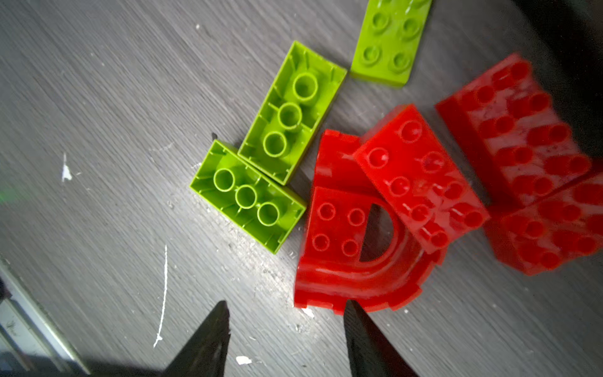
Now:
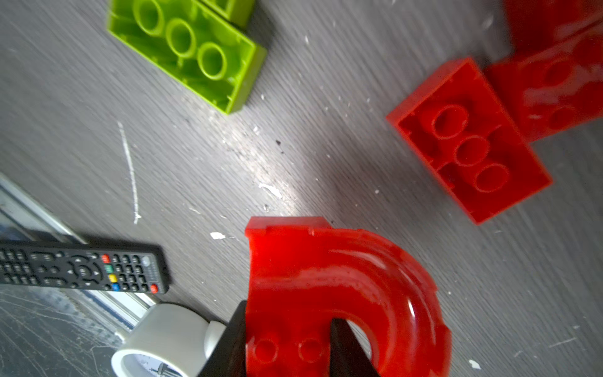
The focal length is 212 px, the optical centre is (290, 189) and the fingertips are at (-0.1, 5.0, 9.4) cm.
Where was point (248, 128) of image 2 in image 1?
[285, 253]
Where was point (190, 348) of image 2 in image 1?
out of view
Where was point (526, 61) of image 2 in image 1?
[509, 215]
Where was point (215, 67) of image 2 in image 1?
[269, 219]
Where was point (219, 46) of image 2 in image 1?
[276, 205]
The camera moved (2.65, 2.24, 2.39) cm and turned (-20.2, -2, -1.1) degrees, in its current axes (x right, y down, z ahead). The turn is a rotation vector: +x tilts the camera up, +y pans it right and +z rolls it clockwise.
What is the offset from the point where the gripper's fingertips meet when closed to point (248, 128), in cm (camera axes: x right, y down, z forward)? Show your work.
Same point in image 1: (285, 253)
Lens distortion: small, but non-square pixels can throw off triangulation
Depth ≈ 12.5 cm
Right of the camera ≈ -2.5 cm
Down from the camera ≈ -3.4 cm
Offset = (right, down, depth) − fingertips = (-2.5, -3.4, 12.5) − (-0.1, 5.0, 9.4) = (-2.4, -8.4, 3.1) cm
Would closing now pinch that exact spot? no
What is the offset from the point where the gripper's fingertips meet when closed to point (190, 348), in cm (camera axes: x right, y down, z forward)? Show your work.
Same point in image 1: out of view, so can't triangulate
Depth ≈ 18.7 cm
Right of the camera ≈ -8.8 cm
Down from the camera ≈ 13.2 cm
Offset = (right, down, depth) − fingertips = (-8.8, 13.2, 18.7) − (-0.1, 5.0, 9.4) = (-8.7, 8.2, 9.3) cm
Would closing now pinch that exact spot? no
